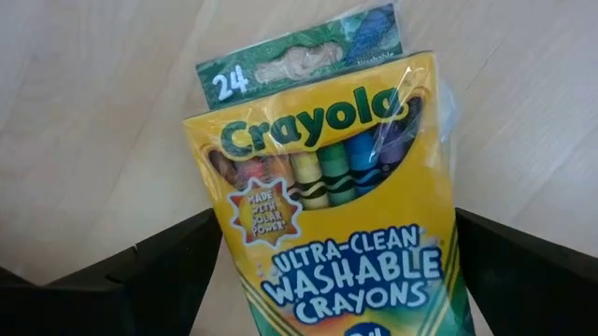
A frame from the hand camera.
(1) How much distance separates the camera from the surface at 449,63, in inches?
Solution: 4.3 inches
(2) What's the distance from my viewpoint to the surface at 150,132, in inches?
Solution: 4.7 inches
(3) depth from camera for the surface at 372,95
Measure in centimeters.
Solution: 7.8 centimeters
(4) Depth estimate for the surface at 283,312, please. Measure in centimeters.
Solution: 8.9 centimeters
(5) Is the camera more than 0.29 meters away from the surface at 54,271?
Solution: No
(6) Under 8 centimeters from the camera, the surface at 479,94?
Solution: No
